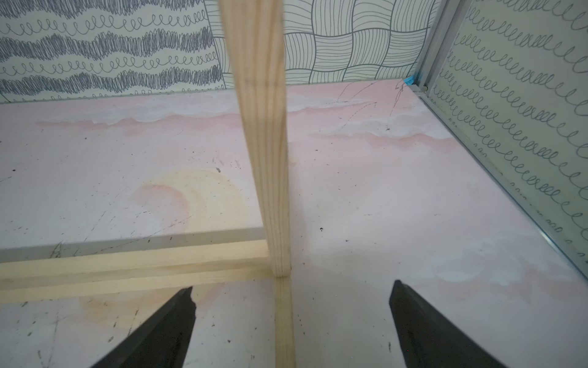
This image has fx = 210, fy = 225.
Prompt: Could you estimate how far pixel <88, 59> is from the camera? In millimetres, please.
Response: Estimated at 354 mm.

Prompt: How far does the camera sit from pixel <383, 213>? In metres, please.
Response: Looks like 0.204 m.

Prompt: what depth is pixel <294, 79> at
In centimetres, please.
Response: Maybe 40.9 cm.

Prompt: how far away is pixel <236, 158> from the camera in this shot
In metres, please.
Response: Around 0.258 m.

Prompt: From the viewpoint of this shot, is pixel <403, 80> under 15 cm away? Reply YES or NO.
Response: NO

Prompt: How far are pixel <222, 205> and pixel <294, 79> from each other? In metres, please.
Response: Somewhere around 0.297 m.

